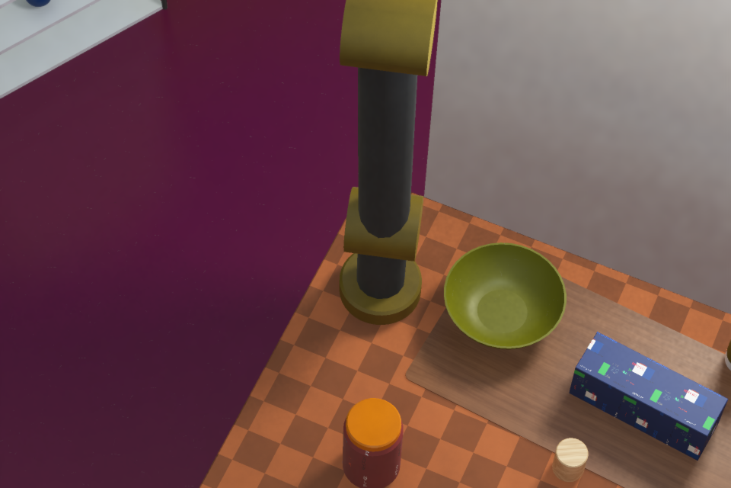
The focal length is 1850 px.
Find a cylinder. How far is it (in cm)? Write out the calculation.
Location: (569, 460)
Edges: (565, 480), (575, 438)
Span in pixels = √((575 − 565)² + (480 − 438)²) = 43 px
Actual span ≈ 6.0 cm
Depth = focal length × actual span ÷ span in pixels = 1850 × 6.0 ÷ 43 = 258.1 cm
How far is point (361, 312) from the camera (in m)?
2.644
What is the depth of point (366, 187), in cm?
238.6
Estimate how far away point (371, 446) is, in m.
2.417
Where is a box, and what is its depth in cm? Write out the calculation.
Location: (647, 396)
Edges: (580, 360), (714, 430)
Span in pixels = √((714 − 580)² + (430 − 360)²) = 151 px
Actual span ≈ 20.4 cm
Depth = focal length × actual span ÷ span in pixels = 1850 × 20.4 ÷ 151 = 249.9 cm
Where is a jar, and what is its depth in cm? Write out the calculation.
Location: (372, 444)
Edges: (343, 443), (401, 443)
Span in pixels = 401 − 343 = 58 px
Actual span ≈ 7.7 cm
Depth = focal length × actual span ÷ span in pixels = 1850 × 7.7 ÷ 58 = 245.6 cm
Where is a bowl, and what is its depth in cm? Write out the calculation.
Location: (505, 296)
Edges: (444, 295), (566, 295)
Span in pixels = 566 − 444 = 122 px
Actual span ≈ 17.4 cm
Depth = focal length × actual span ÷ span in pixels = 1850 × 17.4 ÷ 122 = 263.9 cm
